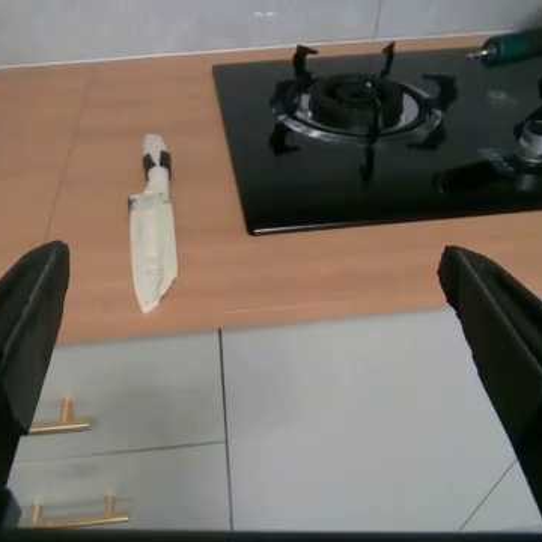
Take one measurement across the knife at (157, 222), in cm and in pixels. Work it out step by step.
Actual span: about 4.2 cm
Edge pixels: (129, 224), (173, 222)
Span in pixels = sqrt((173 - 129)^2 + (224 - 222)^2) = 44 px
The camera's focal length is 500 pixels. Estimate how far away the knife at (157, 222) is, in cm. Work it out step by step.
Depth = focal length * actual span / span in pixels = 500 * 4.2 / 44 = 47.7 cm
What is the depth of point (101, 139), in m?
0.60
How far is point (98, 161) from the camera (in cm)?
56.3
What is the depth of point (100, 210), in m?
0.50
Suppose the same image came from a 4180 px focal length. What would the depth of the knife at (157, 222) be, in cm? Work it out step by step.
Depth = focal length * actual span / span in pixels = 4180 * 4.2 / 44 = 399.0 cm
